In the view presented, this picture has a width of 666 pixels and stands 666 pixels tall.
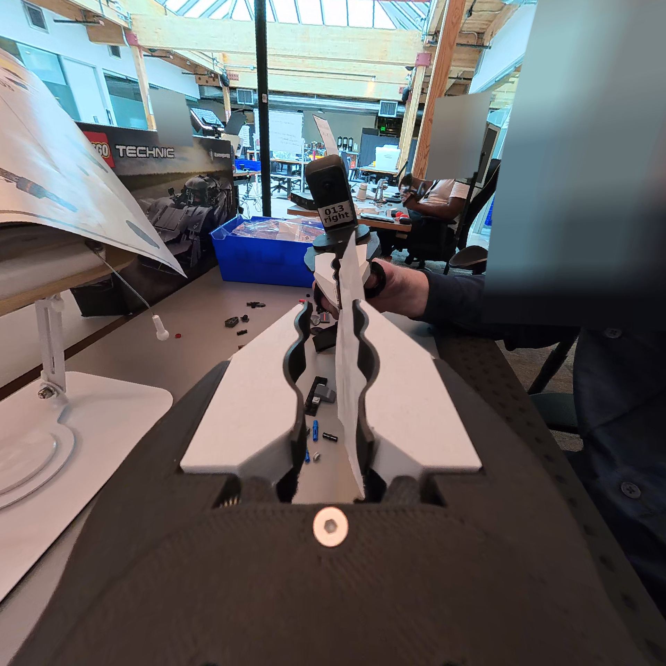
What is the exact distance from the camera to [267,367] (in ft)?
0.297

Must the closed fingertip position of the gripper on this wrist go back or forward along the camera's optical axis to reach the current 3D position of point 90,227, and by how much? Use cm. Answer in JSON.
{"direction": "forward", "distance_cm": 5.2}

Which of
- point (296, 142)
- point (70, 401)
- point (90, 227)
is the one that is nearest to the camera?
point (90, 227)

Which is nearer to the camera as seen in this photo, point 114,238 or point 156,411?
point 114,238

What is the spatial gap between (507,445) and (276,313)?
475mm

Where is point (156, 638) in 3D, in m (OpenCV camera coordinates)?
(-0.024, 0.041, 0.038)

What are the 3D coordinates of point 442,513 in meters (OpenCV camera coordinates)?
(0.020, 0.033, 0.051)

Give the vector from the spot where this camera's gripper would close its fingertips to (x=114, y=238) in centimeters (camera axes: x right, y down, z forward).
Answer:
(-17.5, -6.0, 7.2)

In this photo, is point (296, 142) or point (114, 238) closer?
point (114, 238)

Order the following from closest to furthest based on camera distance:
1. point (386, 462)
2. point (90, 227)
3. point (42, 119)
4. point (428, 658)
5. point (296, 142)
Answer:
point (428, 658) < point (386, 462) < point (90, 227) < point (42, 119) < point (296, 142)

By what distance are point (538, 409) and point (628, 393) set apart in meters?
0.204

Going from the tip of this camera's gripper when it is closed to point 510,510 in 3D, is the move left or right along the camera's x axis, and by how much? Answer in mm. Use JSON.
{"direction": "right", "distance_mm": 35}

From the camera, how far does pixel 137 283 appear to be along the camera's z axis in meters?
0.467

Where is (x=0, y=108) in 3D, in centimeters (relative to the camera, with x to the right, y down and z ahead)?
(-24.2, -16.3, 20.3)

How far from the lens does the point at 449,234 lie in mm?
2004

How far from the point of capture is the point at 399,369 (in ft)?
0.295

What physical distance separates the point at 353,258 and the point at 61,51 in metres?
8.458

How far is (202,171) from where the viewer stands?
0.569 metres

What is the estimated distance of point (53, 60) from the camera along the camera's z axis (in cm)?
495.8

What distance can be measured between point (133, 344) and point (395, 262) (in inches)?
103.80

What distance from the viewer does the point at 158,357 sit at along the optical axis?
1.257ft

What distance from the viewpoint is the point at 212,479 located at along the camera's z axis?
60 millimetres

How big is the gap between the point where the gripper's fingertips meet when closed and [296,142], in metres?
5.903

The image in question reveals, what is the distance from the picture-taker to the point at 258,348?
0.327ft

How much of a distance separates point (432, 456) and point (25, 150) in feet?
1.030

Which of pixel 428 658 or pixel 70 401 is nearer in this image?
pixel 428 658

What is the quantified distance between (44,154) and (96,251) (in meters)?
0.077
